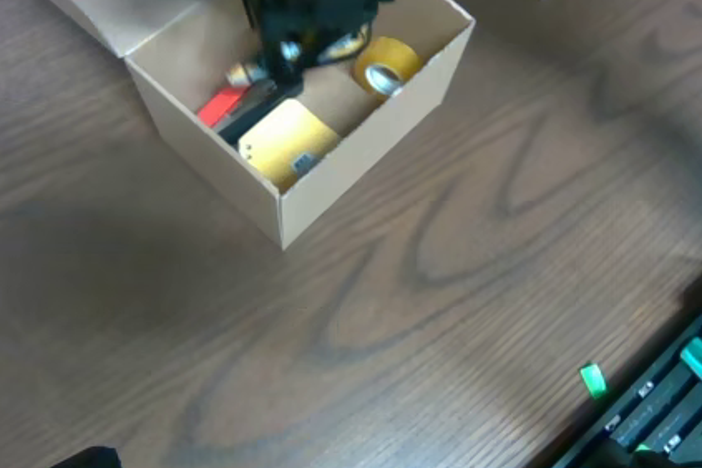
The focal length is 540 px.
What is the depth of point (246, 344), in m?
0.392
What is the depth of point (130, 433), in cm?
36.7
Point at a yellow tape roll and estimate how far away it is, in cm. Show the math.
Pixel: (387, 65)
Opposite edges: (363, 87), (405, 45)
Size in pixels = sqrt((405 - 363)^2 + (87 - 45)^2) = 59 px
Real size: about 4.9 cm
Depth = focal length * real size / size in pixels = 540 * 4.9 / 59 = 44.8 cm
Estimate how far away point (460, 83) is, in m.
0.472
